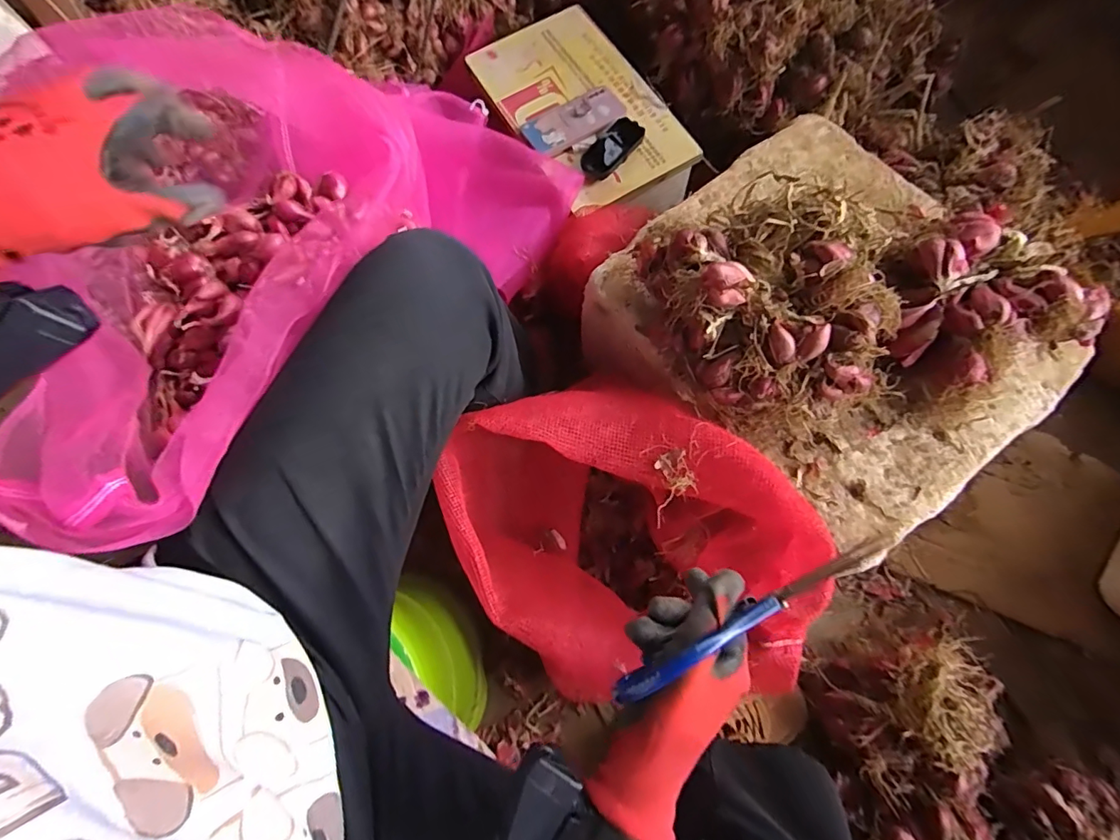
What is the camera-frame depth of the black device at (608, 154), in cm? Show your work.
Edges: (586, 182), (642, 126)
Real size parallel to the image plane ~ 12.4 cm
Size in pixels = sqrt((642 - 586)**2 + (182 - 126)**2) = 79 px
Focal length ~ 500 px
Depth = focal length * real size / size in pixels = 500 * 12.4 / 79 = 78.5 cm
